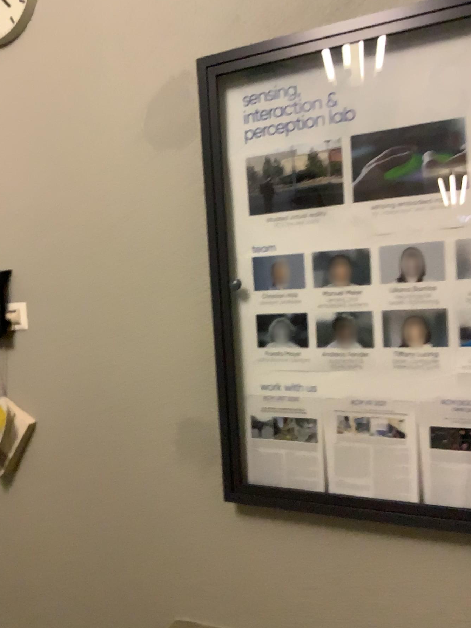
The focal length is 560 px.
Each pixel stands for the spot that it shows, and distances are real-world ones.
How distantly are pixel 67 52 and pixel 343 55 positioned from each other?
839 mm

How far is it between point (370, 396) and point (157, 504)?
72 cm

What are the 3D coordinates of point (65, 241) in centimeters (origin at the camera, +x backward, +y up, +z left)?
(-170, 22, 51)

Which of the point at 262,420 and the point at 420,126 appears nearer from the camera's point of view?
the point at 420,126

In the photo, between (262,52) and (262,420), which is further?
(262,420)

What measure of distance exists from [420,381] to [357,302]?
227mm

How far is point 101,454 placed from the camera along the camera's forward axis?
170 centimetres

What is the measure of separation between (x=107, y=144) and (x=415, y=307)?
96cm

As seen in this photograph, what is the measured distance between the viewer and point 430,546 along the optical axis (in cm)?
130

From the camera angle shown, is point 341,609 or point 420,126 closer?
point 420,126

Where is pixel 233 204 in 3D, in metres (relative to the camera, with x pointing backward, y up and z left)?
(-1.44, 0.28, 0.00)

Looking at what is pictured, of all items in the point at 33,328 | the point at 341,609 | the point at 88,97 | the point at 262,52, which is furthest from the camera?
the point at 33,328

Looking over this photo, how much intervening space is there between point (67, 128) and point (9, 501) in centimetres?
123

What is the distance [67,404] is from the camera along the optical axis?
5.73ft

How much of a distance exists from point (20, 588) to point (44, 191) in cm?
132

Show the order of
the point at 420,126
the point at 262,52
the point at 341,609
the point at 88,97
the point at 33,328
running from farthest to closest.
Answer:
the point at 33,328
the point at 88,97
the point at 341,609
the point at 262,52
the point at 420,126

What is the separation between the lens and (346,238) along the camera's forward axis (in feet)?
4.33

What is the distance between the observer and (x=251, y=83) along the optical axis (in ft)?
4.57

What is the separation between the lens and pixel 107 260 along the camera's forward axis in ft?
5.36

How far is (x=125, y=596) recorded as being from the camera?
1705 millimetres

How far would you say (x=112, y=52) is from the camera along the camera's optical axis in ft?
5.15

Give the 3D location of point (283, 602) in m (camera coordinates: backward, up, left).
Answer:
(-1.48, -0.75, -0.13)

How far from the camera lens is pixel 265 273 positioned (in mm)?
1412
